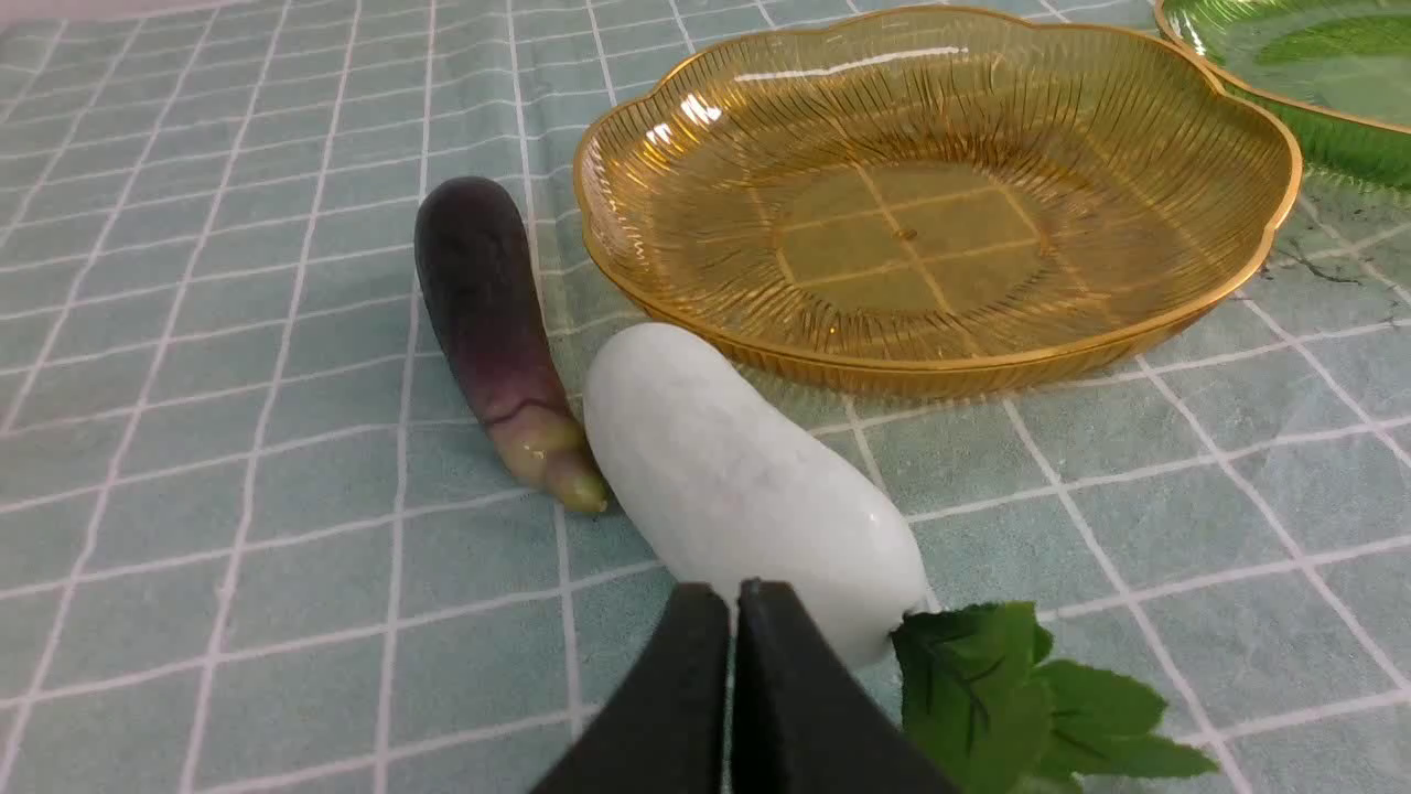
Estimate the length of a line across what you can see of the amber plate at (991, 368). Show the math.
Physical span ≈ 23.6 cm
Edges: (592, 259), (1297, 141)
Apparent span = √((1297 - 592)² + (259 - 141)²) = 715 px
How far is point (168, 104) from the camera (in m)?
0.55
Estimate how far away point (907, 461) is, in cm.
29.7
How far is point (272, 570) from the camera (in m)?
0.29
